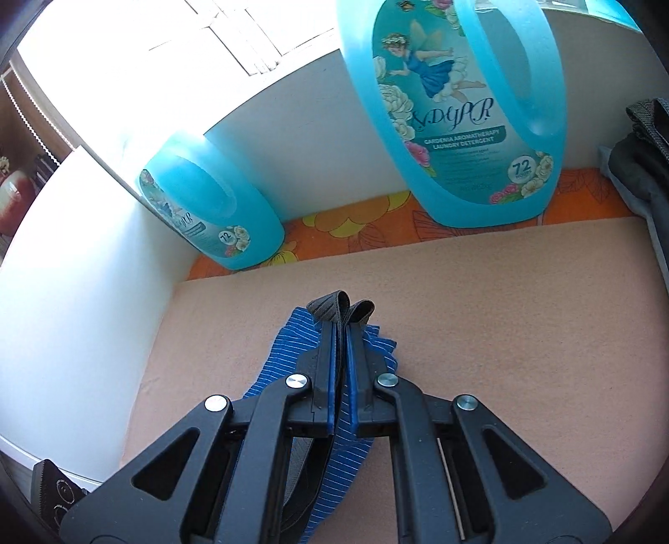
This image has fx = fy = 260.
Q1. camera to the spot at pixel [513, 402] distance pls
1) 202 mm 2) 120 mm
A1. 2

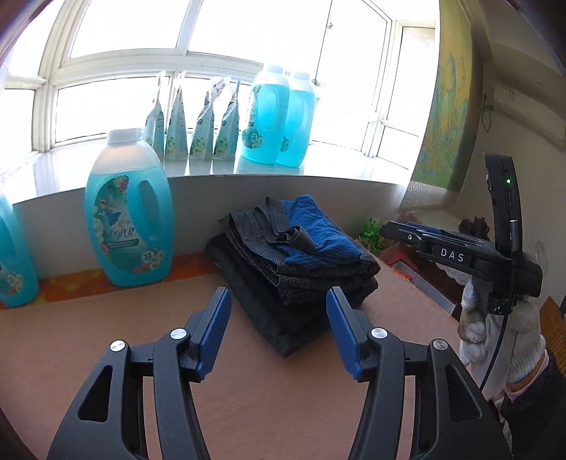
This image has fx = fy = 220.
Q2. camera to the spot at pixel [374, 111] distance pls
1) 1515 mm 2) 2369 mm
A2. 1

